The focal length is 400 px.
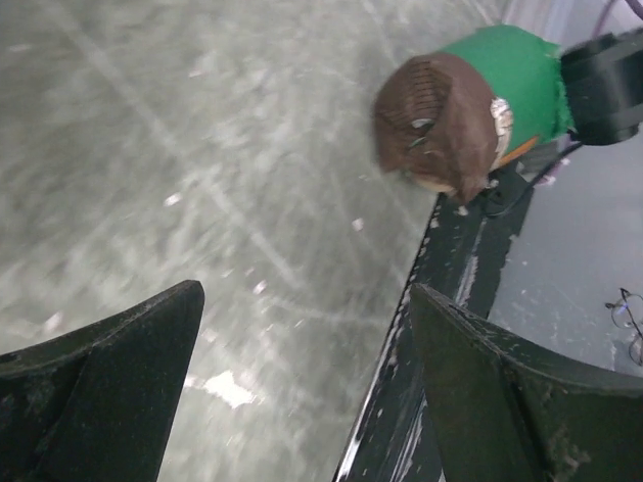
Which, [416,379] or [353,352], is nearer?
[353,352]

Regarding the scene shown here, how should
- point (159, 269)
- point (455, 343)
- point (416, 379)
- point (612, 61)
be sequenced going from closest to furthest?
1. point (455, 343)
2. point (159, 269)
3. point (612, 61)
4. point (416, 379)

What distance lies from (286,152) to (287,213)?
5.1 centimetres

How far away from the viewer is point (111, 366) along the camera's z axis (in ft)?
0.26

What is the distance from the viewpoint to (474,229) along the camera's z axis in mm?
425

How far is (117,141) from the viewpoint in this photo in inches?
10.85

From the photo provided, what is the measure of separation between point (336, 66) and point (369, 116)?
53 millimetres

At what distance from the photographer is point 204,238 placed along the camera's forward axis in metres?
0.30

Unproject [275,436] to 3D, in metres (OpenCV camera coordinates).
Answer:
(-0.038, 0.160, 0.324)

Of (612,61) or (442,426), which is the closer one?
(442,426)

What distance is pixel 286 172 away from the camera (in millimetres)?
332

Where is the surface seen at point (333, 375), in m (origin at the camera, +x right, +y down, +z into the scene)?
(0.011, 0.118, 0.349)

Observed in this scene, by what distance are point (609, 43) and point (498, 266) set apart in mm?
224

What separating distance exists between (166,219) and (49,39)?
0.14 meters

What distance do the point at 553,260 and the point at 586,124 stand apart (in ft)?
0.66

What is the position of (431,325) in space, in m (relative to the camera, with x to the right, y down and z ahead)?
(0.036, 0.028, 0.131)

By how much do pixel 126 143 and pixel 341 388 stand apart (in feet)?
0.86

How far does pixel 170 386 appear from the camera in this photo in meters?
0.12

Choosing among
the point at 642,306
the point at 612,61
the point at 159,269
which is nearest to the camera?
the point at 159,269

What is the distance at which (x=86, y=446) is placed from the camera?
0.232 ft

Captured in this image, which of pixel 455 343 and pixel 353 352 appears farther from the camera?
pixel 353 352

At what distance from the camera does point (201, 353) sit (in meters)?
0.30

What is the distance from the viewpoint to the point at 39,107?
0.26 m
